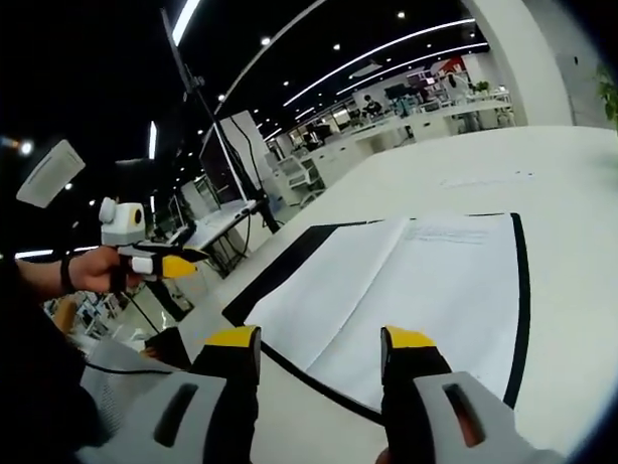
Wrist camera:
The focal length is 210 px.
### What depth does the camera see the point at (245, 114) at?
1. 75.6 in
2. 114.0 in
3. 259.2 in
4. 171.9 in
4

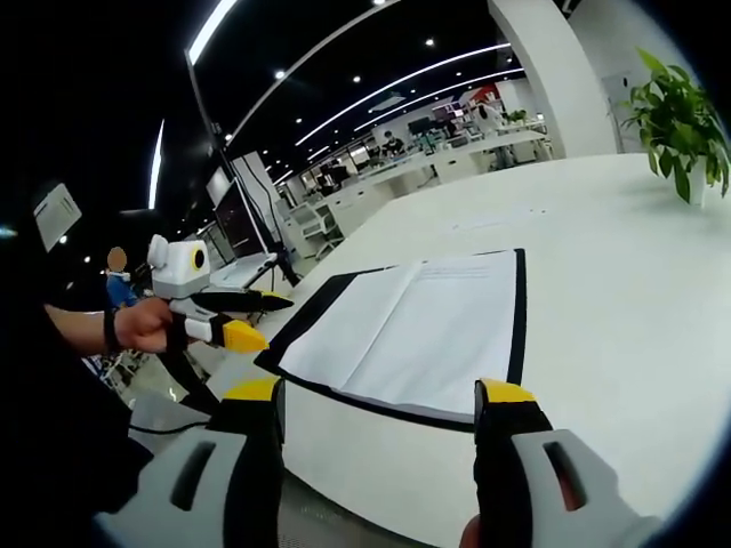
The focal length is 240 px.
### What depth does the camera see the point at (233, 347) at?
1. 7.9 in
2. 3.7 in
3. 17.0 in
1

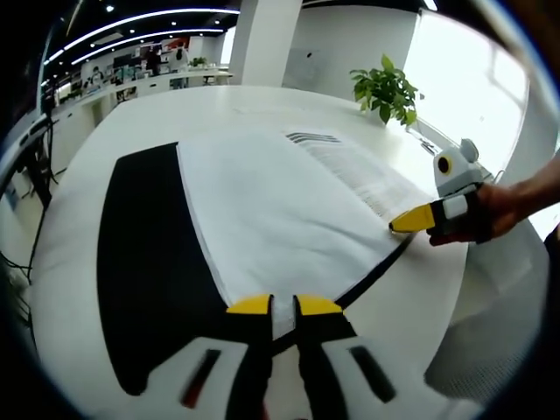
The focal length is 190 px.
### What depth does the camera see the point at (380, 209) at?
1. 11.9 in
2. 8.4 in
2

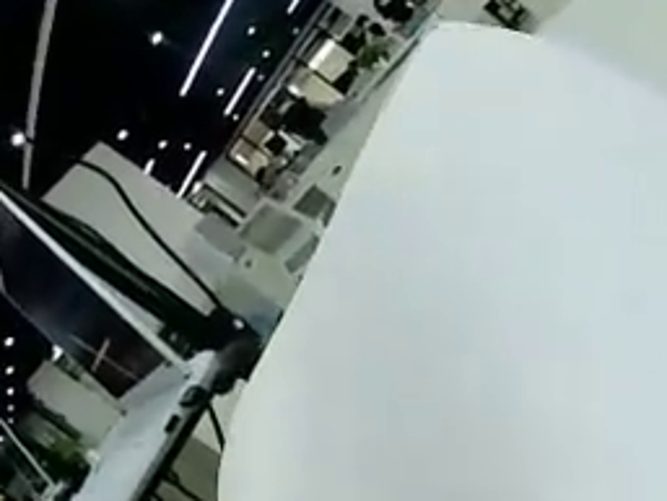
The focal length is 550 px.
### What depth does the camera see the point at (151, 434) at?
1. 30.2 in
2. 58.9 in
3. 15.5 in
3

